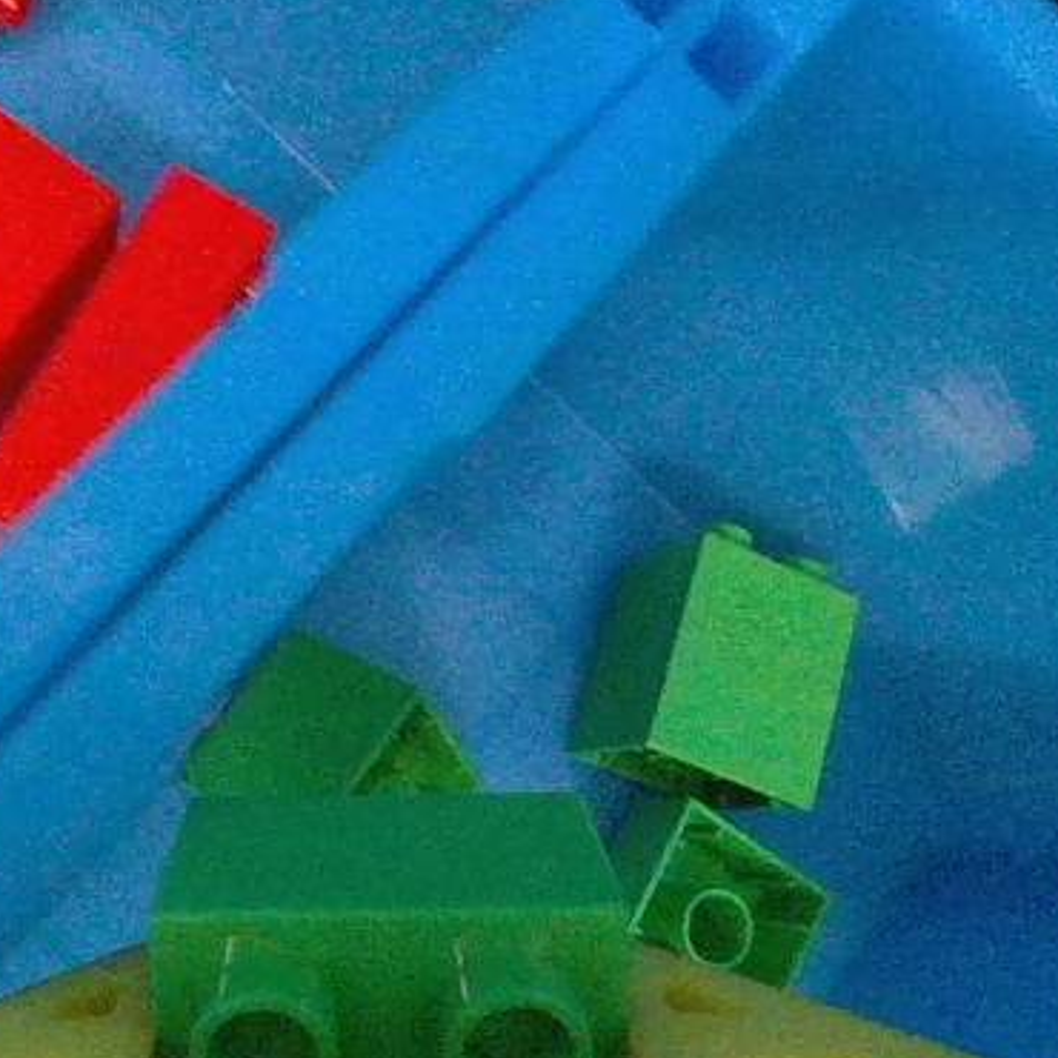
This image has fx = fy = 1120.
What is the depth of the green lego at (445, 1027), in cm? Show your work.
Actual size ≈ 3.2 cm
Opposite edges: (155, 1027), (627, 1027)
Size in the image = 627 - 155 = 472 px
Depth = focal length * actual size / size in the image = 1120 * 3.2 / 472 = 7.6 cm
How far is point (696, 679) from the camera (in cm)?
18.2
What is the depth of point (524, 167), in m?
0.101
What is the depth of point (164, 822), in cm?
18.4
